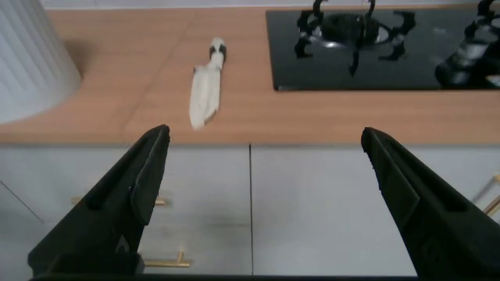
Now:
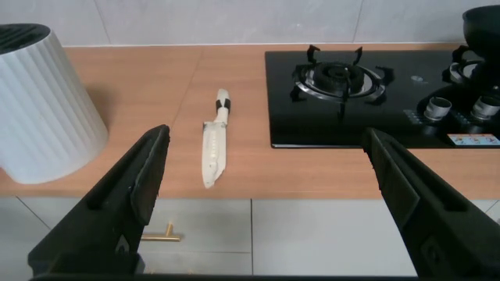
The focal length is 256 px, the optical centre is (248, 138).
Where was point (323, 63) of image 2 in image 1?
[331, 15]
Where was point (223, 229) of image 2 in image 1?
[217, 197]
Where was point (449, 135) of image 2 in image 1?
[485, 80]
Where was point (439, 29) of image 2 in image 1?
out of view
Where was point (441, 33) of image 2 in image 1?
out of view
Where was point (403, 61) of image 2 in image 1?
[420, 17]
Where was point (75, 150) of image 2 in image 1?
[37, 89]
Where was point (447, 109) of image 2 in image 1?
[480, 53]
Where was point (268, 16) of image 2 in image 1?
out of view
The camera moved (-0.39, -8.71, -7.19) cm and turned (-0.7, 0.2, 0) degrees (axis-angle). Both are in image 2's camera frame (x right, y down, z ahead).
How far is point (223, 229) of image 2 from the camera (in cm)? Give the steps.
Same point in image 1: (217, 197)
Lens distortion: small
Without the rotation = (217, 197) rotated by (0.7, -0.2, 0) degrees = (216, 194)
Parallax in y = 194 - 229 = -35 px
Pixels from centre = 194 - 138 = 56 px
Depth = (focal length · move down - pixels from centre · move ahead) / parallax = (256 · (-8.71) - 56 · (-7.19)) / (-35) = (-2229.76 - (-402.64)) / (-35) = -1827.12 / (-35) = 52.2 cm
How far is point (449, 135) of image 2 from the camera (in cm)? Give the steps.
Same point in image 1: (485, 80)
Lens distortion: small
Without the rotation = (485, 80) rotated by (0.7, -0.2, 0) degrees = (484, 77)
Parallax in y = 77 - 135 = -58 px
Pixels from centre = 77 - 138 = -61 px
Depth = (focal length · move down - pixels from centre · move ahead) / parallax = (256 · (-8.71) - (-61) · (-7.19)) / (-58) = (-2229.76 - 438.59) / (-58) = -2668.35 / (-58) = 46.0 cm
